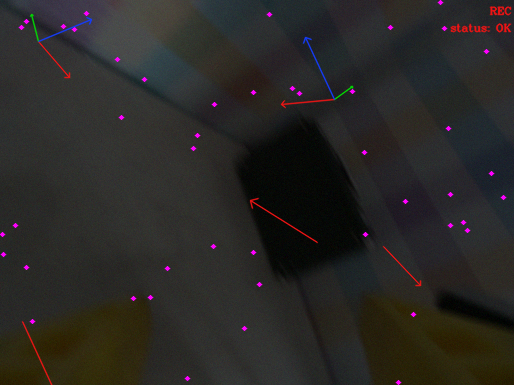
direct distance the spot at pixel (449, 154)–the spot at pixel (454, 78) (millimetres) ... 176
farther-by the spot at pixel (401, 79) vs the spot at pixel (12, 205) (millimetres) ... 465
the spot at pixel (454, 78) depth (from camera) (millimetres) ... 702
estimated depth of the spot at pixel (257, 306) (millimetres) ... 560
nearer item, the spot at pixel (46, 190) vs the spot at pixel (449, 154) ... spot at pixel (46, 190)
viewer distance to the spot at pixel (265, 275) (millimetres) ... 635
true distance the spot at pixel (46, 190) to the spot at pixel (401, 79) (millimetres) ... 776
